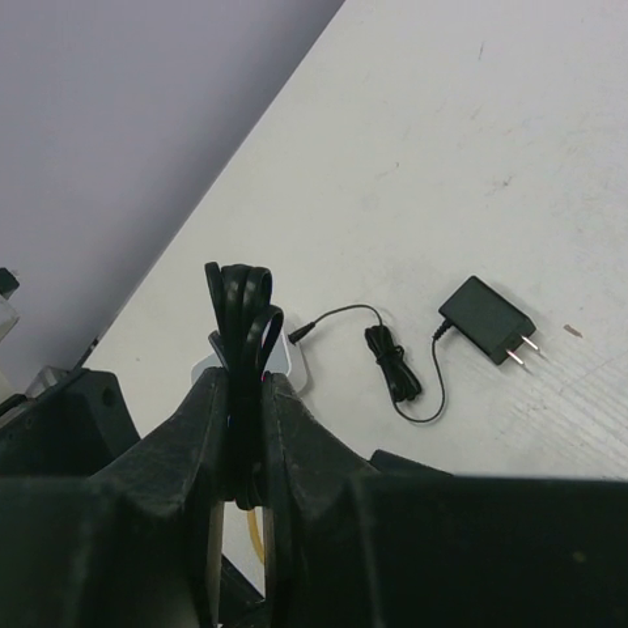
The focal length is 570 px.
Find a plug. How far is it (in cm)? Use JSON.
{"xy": [493, 323], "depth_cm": 35.9}
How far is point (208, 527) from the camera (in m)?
0.077
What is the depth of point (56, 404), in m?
0.217
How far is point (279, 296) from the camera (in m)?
0.510
